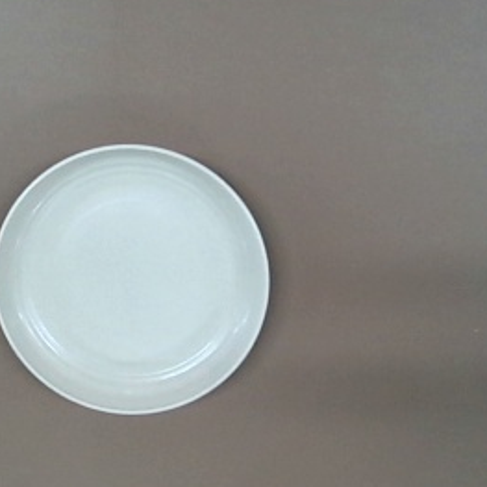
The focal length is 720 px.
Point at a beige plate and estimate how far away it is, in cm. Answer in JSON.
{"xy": [128, 282], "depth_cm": 53.5}
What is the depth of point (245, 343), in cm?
52.6
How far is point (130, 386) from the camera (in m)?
0.55
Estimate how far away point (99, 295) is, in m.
0.54
